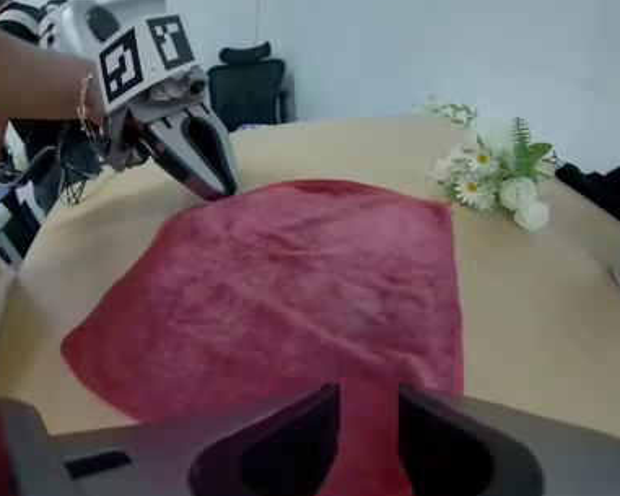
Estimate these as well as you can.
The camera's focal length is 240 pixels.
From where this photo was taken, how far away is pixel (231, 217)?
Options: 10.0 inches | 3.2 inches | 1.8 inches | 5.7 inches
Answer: 10.0 inches
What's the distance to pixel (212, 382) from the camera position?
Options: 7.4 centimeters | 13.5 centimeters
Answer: 13.5 centimeters
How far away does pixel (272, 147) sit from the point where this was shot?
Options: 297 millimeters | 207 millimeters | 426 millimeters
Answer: 426 millimeters
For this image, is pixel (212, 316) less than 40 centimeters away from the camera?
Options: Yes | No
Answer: Yes
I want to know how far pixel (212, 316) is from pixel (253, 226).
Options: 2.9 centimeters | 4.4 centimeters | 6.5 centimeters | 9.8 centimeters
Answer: 9.8 centimeters
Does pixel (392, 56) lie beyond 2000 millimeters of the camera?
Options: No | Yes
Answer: No
